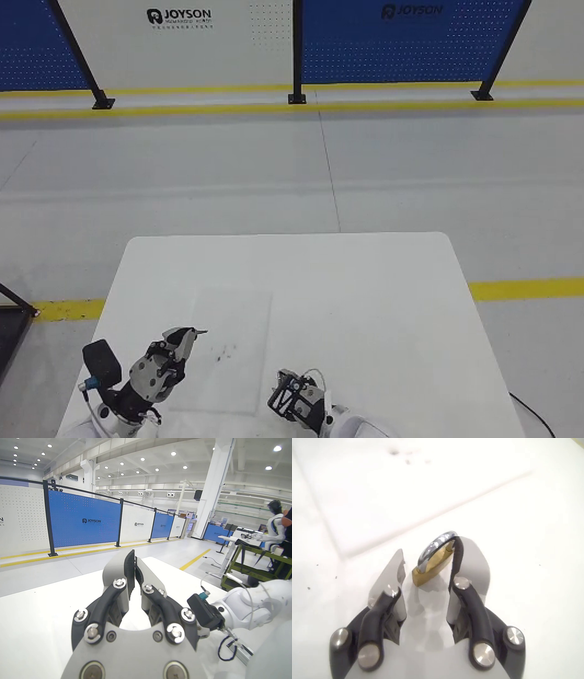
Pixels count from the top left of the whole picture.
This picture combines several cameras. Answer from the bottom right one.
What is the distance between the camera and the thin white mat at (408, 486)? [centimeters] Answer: Somewhere near 17.9 centimeters.
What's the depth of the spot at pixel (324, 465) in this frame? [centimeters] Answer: Estimated at 17.0 centimeters.
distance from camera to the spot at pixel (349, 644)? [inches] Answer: About 2.5 inches from the camera.
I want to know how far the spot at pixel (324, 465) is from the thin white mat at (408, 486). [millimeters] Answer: Close to 108 millimeters.
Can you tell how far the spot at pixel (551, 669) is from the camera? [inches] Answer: About 5.7 inches.
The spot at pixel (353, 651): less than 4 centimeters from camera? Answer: nope
